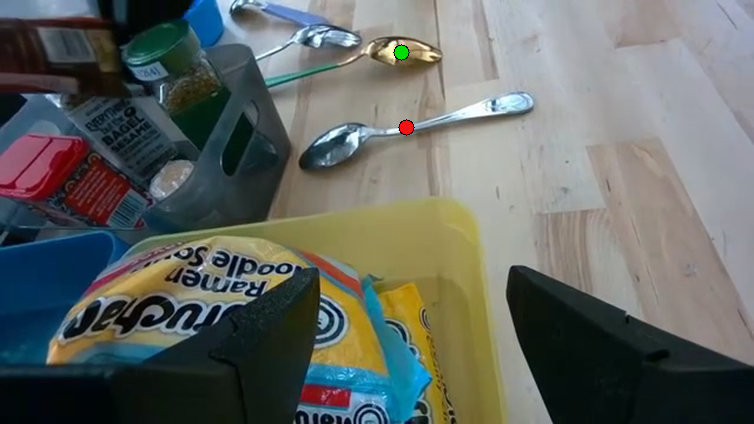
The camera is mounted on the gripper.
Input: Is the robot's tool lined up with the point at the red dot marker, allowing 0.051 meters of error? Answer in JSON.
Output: {"estimate": true}
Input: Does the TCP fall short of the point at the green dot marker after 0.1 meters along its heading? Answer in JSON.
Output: {"estimate": true}
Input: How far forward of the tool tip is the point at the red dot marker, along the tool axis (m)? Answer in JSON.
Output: {"estimate_m": 0.198}
